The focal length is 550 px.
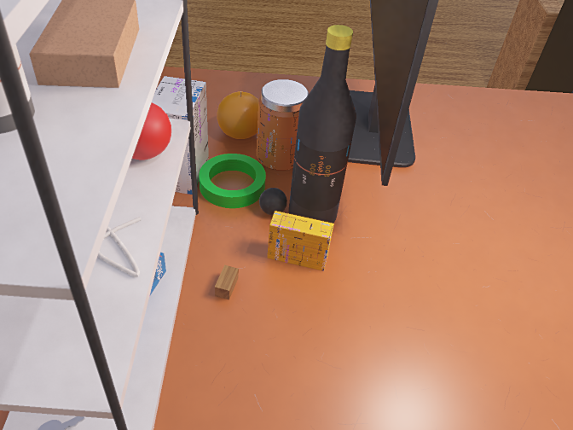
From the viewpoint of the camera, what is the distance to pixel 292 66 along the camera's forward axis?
2.350m

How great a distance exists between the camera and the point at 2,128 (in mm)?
413

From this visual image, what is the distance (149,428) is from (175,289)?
189mm

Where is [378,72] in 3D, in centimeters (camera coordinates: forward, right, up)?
(89.7, 14.8, 23.1)

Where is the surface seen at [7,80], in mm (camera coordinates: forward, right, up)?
(215, -113, 54)

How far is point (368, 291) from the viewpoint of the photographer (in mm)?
761

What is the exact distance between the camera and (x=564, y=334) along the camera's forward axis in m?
0.737

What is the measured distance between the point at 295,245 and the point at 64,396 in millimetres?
387

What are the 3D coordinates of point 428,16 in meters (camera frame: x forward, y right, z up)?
(0.576, 0.146, 0.205)

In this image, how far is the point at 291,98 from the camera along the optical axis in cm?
84.8

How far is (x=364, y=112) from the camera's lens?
3.450 ft

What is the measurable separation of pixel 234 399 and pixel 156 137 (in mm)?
315

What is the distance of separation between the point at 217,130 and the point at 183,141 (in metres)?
0.314

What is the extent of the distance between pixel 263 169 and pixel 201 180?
0.104 metres

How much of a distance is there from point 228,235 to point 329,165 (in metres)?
0.188

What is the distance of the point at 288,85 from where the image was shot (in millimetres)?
873

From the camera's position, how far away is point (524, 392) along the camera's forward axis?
672mm

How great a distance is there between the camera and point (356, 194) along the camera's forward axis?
0.899 m
